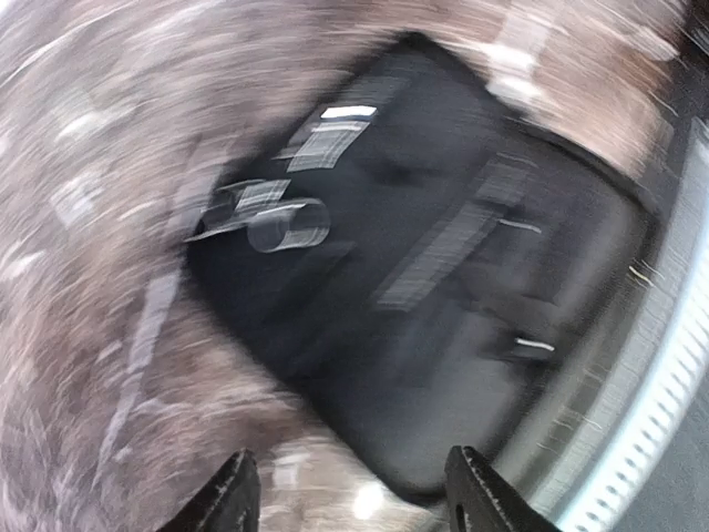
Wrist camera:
Query: What is the distance between the camera and point <222, 98>? (in inches) No need to be exact.
Result: 9 inches
Query: is point <396, 474> closer than 10 inches to the camera
Yes or no?
Result: Yes
Query: What depth would a depth sensor at the camera report for point <371, 444>? (in inches) No need to be exact.
Result: 7 inches
Query: What's the as-the-crow-flies distance from point <371, 444> to point <105, 44>? (in inches) No need to be exact.
Result: 15 inches
Query: Give the depth of point <105, 44> relative to the camera. (in inches) No need to be exact.
Result: 10 inches
